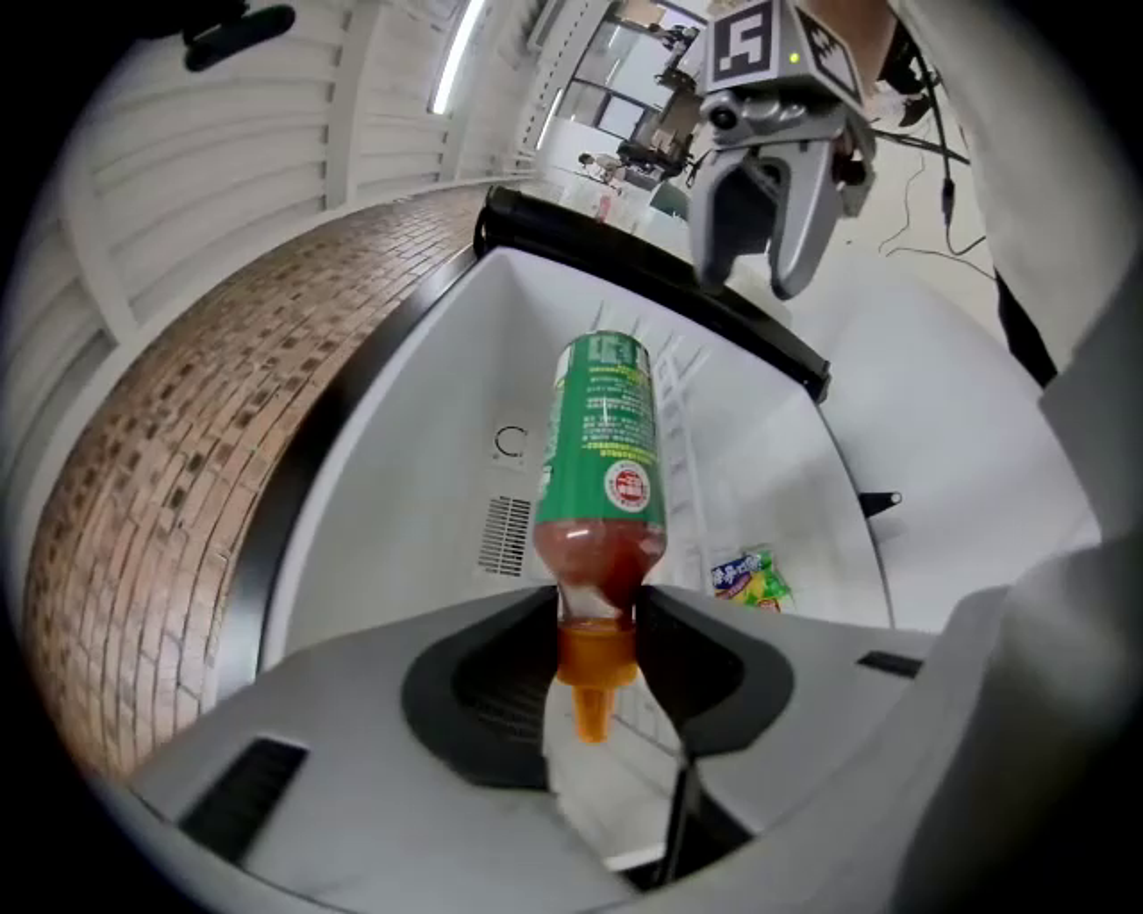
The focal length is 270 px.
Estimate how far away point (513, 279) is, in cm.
22.6
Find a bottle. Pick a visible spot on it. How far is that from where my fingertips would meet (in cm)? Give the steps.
Where the fingertips would meet: pixel (610, 569), depth ≈ 11.0 cm
Bottle: pixel (600, 531), depth ≈ 10.0 cm
Ahead = object depth − fingertip depth = 10.0 − 11.0 = -1.0 cm
Right of the fingertips ≈ -0.5 cm
Down from the fingertips ≈ -2.1 cm
Straight-line distance = √(ahead² + right² + down²) = √((-1.0)² + (-0.5)² + (-2.1)²) = 2.4 cm
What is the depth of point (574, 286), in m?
0.234
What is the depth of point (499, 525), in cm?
28.8
